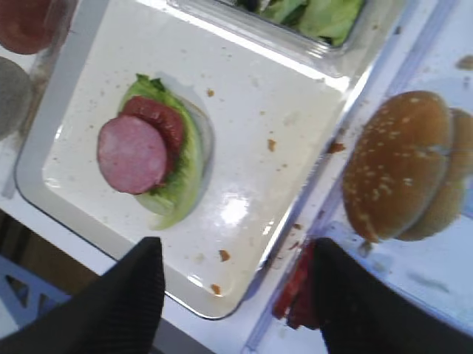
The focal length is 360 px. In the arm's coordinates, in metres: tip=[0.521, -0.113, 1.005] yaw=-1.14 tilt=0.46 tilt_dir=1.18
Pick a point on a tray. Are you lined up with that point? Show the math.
Tray: at (276, 99)
Going straight down, the gripper lands at: (308, 196)
Error right in the image ≈ -0.026 m
Error up in the image ≈ 0.079 m
Image right, in the arm's axes = (cos(yaw), sin(yaw)) = (cos(-1.14), sin(-1.14)) = (0.418, -0.909)
Image up, in the arm's axes = (-sin(yaw), cos(yaw)) = (0.909, 0.418)
Move = error right × image right + error up × image up = -0.026 × (0.418, -0.909) + 0.079 × (0.909, 0.418) = (0.061, 0.057) m
Goal = tip + move = (0.521, -0.113) + (0.061, 0.057) = (0.582, -0.056) m
Distance to move = √(0.061² + 0.057²) = 0.083 m
Lined up (within 0.02 m)? 0.083 ≥ 0.02, so no
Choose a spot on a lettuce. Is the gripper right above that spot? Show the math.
Lettuce: at (171, 200)
Going straight down, the gripper lands at: (308, 196)
Error right in the image ≈ -0.112 m
Error up in the image ≈ -0.006 m
Image right, in the arm's axes = (cos(yaw), sin(yaw)) = (cos(-1.14), sin(-1.14)) = (0.418, -0.909)
Image up, in the arm's axes = (-sin(yaw), cos(yaw)) = (0.909, 0.418)
Move = error right × image right + error up × image up = -0.112 × (0.418, -0.909) + (-0.006) × (0.909, 0.418) = (-0.052, 0.099) m
Goal = tip + move = (0.521, -0.113) + (-0.052, 0.099) = (0.469, -0.014) m
Distance to move = √((-0.052)² + 0.099²) = 0.112 m
Lined up (within 0.02 m)? 0.112 ≥ 0.02, so no
